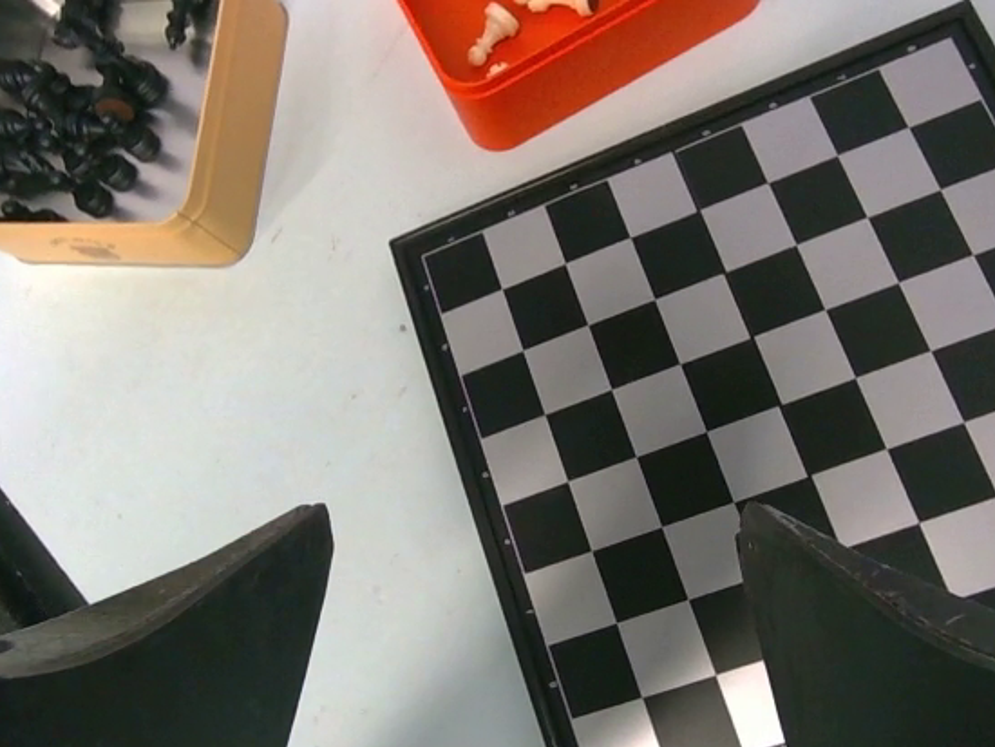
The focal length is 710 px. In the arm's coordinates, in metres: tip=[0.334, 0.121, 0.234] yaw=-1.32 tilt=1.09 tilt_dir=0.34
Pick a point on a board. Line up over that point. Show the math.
Board: at (816, 299)
Spot straight below the gripper: (608, 551)
Error right in the picture: about 0.102 m
Error up in the picture: about 0.117 m
Picture right, in the arm's axes = (cos(yaw), sin(yaw)) = (cos(-1.32), sin(-1.32)) = (0.248, -0.969)
Picture up, in the arm's axes = (-sin(yaw), cos(yaw)) = (0.969, 0.248)
Move = error right * picture right + error up * picture up = 0.102 * (0.248, -0.969) + 0.117 * (0.969, 0.248) = (0.139, -0.070) m
New position = tip + move = (0.334, 0.121) + (0.139, -0.070) = (0.473, 0.051) m
Length of the move = sqrt(0.139^2 + (-0.070)^2) = 0.156 m
Lined up to begin with (within 0.02 m)? 0.156 >= 0.02, so no
